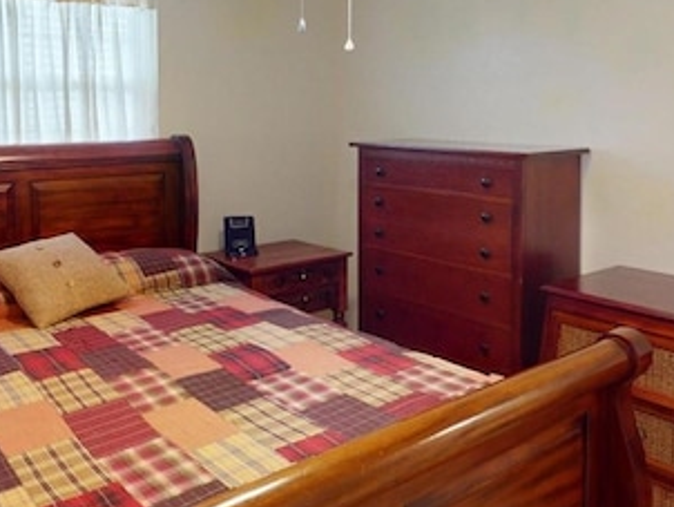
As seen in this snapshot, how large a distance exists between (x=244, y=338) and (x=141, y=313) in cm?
51

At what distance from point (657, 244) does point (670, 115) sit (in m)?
0.54

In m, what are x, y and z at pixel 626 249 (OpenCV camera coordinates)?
(1.23, -0.04, 3.01)

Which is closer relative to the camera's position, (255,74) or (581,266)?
(581,266)

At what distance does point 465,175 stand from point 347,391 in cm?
135

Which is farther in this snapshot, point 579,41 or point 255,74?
point 255,74

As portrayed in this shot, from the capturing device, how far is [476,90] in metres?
3.47

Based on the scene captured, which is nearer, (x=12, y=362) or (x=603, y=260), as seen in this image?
(x=12, y=362)

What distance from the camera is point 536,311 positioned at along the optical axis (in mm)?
2974

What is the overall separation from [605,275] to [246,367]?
157cm

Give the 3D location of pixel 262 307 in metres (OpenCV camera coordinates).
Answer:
(-0.30, 0.20, 2.78)

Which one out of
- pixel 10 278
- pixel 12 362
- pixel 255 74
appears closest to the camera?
pixel 12 362

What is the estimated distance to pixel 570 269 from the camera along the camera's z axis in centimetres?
314

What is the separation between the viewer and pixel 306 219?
418 centimetres

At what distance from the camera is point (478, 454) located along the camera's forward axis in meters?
1.33

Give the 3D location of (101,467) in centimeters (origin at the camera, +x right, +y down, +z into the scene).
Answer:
(-53, 47, 160)

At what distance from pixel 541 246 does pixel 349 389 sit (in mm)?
1321

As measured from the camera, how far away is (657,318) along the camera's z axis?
2.41m

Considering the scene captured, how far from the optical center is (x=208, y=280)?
10.2ft

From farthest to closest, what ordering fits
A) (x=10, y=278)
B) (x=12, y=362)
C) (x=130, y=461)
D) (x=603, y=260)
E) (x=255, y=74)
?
(x=255, y=74) → (x=603, y=260) → (x=10, y=278) → (x=12, y=362) → (x=130, y=461)

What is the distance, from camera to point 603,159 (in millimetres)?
3021

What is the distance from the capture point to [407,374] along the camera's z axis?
6.99 feet

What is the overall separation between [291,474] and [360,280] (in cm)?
258
